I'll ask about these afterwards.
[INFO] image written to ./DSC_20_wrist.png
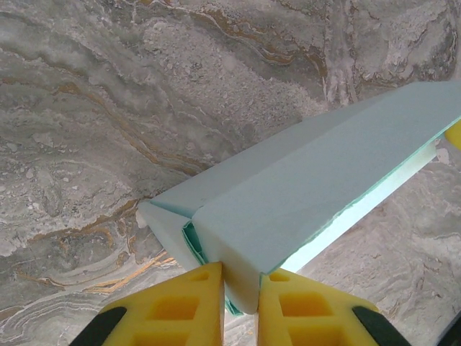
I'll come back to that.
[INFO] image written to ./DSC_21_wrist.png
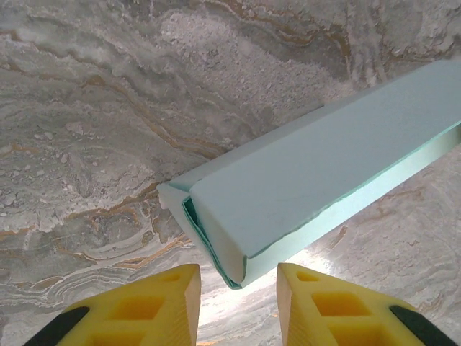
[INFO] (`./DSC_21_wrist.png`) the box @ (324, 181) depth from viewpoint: 9.5 cm.
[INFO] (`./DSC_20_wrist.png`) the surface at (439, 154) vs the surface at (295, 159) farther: The surface at (439, 154).
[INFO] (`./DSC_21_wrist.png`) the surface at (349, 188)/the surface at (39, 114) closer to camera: The surface at (349, 188).
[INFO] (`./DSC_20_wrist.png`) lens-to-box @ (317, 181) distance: 9.7 cm.
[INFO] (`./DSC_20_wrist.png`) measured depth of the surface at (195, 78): 20.6 cm.
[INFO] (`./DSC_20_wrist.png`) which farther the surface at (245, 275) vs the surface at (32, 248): The surface at (32, 248).
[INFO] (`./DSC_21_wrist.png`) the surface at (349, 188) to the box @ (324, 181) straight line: 0.8 cm.
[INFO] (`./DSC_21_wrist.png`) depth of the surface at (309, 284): 7.3 cm.
